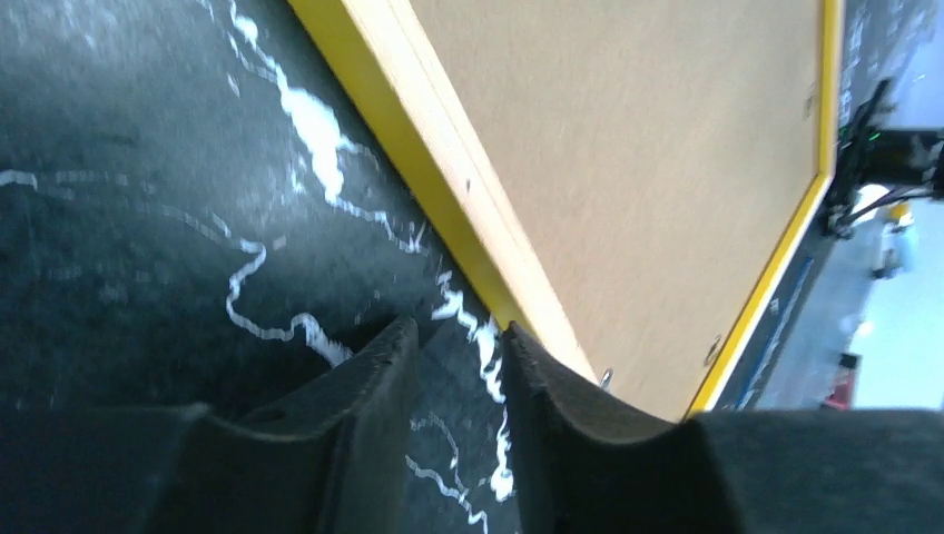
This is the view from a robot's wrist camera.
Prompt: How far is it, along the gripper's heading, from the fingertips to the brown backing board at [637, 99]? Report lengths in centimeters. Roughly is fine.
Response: Around 10 cm.

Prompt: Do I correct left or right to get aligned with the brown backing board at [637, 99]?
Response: Right.

